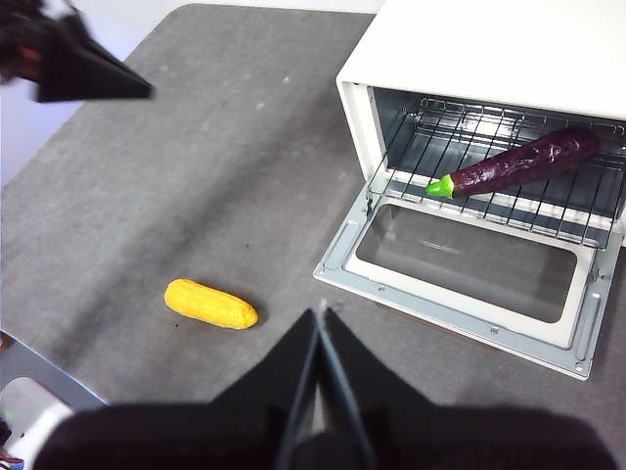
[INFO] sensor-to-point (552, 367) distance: 16.0 inches.
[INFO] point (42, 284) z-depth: 26.7 inches.
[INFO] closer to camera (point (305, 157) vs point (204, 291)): Point (204, 291).
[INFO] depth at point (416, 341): 19.3 inches.
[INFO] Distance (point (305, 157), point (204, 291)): 10.3 inches.
